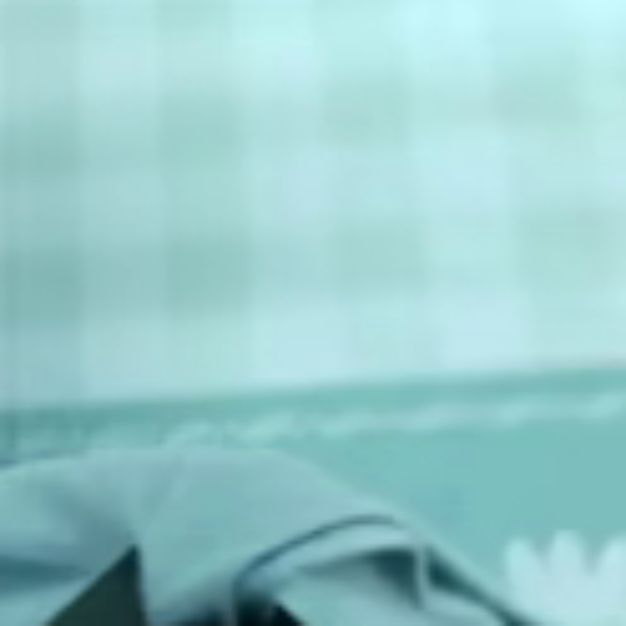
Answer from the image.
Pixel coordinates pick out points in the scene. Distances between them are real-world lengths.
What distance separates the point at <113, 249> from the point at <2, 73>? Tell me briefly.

11.4 cm or so.

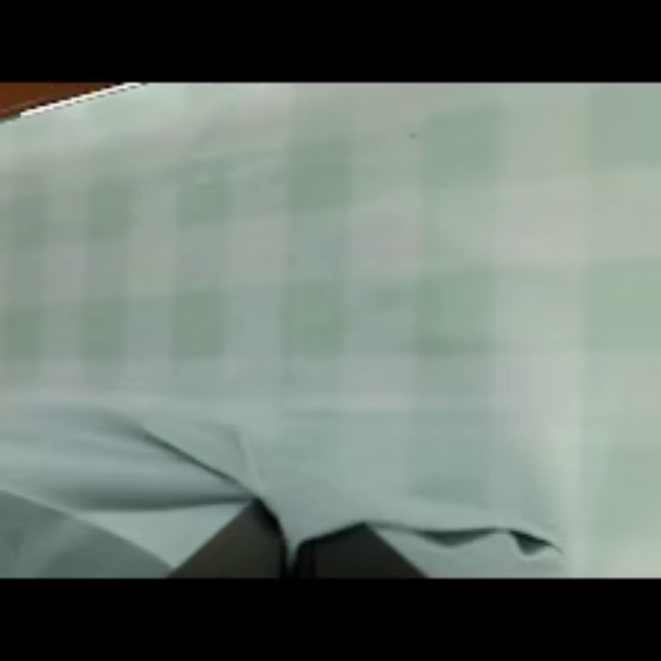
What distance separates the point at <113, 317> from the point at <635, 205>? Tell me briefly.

30.6 cm or so.

